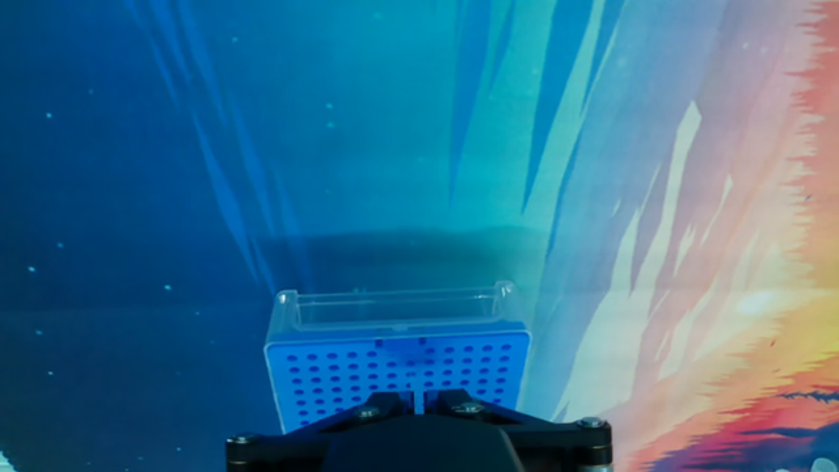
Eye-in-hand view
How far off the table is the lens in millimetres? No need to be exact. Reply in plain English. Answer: The camera is at 211 millimetres.
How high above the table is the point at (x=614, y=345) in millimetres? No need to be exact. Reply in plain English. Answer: It's 0 millimetres up.
